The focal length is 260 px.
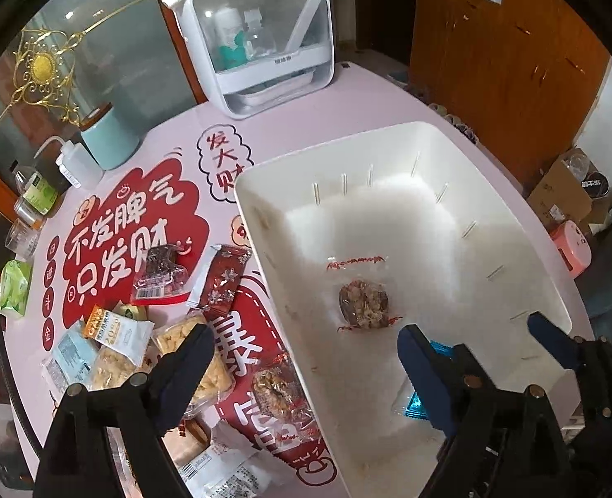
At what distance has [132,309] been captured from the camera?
0.256 m

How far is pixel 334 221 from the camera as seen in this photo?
0.306m

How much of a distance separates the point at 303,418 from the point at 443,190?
1.004ft

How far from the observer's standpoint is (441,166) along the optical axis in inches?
10.80

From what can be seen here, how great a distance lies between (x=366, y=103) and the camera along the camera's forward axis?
43.5 cm

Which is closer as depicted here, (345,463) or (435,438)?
(345,463)

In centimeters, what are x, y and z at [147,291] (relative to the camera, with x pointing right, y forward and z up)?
(-20.3, 27.7, -5.2)

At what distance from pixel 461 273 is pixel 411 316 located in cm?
8.5

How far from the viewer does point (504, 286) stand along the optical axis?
225 mm

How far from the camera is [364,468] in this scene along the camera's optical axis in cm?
17.6

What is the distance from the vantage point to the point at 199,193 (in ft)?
1.167

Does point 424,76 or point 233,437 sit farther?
point 424,76

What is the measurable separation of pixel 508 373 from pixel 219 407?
1.066ft

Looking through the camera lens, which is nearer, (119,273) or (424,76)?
(119,273)

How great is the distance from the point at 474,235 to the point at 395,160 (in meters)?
0.138

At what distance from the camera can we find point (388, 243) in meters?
0.287

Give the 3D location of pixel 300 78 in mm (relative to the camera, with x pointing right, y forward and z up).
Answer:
(-9, 420, 337)

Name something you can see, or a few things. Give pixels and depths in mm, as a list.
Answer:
- pink table (366, 90): 461 mm
- red wrapper (222, 280): 271 mm
- white bin (425, 142): 276 mm
